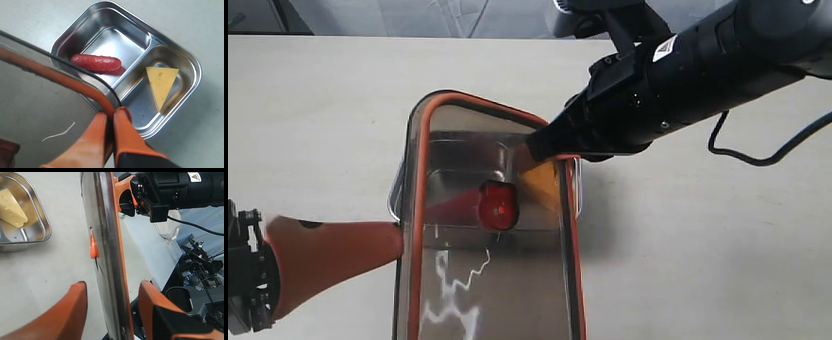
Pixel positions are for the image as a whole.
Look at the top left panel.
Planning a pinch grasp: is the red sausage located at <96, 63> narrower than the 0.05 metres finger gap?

Yes

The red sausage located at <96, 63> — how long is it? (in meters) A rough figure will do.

0.09

